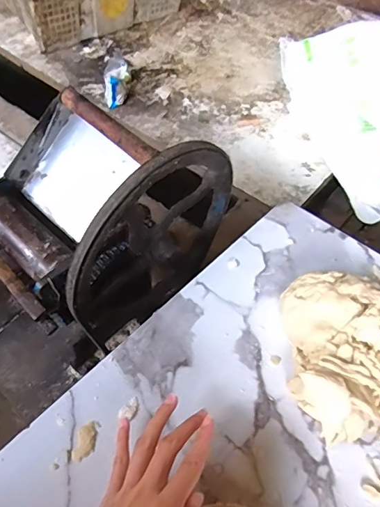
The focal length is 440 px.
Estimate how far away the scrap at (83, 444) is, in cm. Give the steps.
Endpoints: (90, 421), (80, 462)
Actual span ~ 3.9 cm
Apparent span = sqrt((90 - 80)**2 + (462 - 421)**2) = 42 px
Distance from the camera = focal length * actual span / apparent span = 440 * 3.9 / 42 = 40.9 cm
